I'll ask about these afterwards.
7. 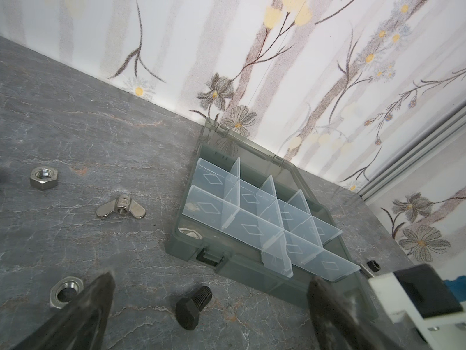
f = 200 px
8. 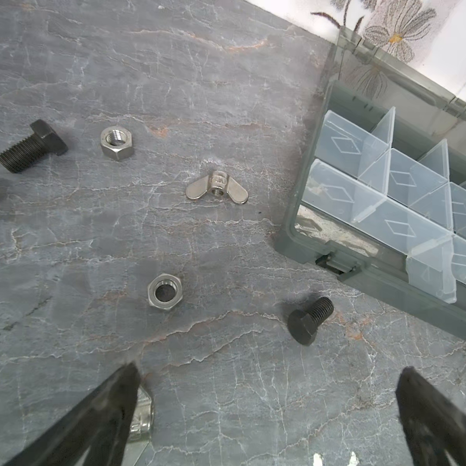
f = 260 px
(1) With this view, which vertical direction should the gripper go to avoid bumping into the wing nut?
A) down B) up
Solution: A
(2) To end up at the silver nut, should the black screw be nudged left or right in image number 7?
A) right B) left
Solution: B
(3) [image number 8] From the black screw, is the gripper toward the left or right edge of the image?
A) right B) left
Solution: B
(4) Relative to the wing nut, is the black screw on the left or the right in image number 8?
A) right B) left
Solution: A
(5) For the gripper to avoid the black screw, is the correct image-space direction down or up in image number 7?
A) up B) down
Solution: A
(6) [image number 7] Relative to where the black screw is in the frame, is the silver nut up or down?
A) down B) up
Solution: B
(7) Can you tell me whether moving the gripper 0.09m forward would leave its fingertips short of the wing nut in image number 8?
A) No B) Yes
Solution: B
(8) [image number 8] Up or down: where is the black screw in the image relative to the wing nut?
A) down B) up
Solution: A
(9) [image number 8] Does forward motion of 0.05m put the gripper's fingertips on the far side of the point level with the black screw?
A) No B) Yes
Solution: A
